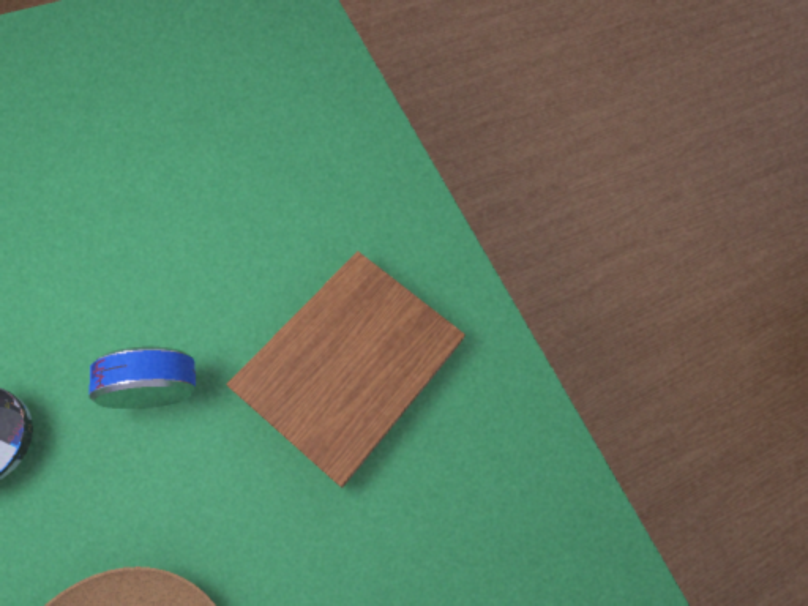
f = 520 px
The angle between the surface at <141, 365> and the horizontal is 17°.
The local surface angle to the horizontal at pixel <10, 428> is 0°.
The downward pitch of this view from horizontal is 68°.
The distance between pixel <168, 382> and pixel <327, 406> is 13.8 cm.
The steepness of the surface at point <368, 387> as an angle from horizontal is 0°.
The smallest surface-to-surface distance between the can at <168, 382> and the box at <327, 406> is 2.6 cm.
